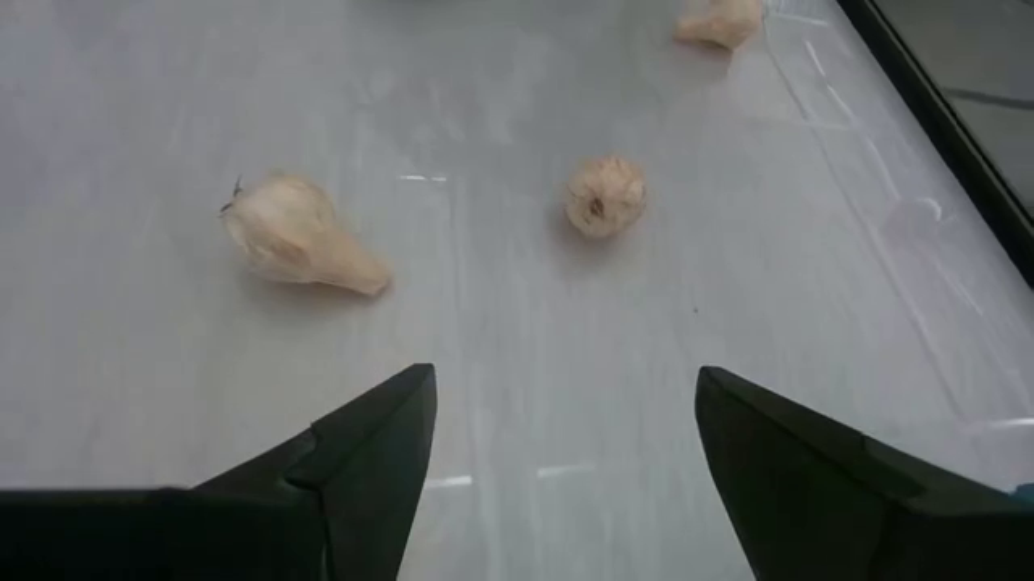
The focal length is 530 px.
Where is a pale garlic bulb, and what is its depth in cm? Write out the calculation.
Location: (708, 29)
Edge pixels: (677, 25), (760, 25)
Size in the image = 760 − 677 = 83 px
Real size ≈ 5.9 cm
Distance from the camera = focal length × real size ÷ size in the image = 530 × 5.9 ÷ 83 = 37.7 cm
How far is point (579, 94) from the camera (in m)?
0.334
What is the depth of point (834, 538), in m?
0.067
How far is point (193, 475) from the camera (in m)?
0.178
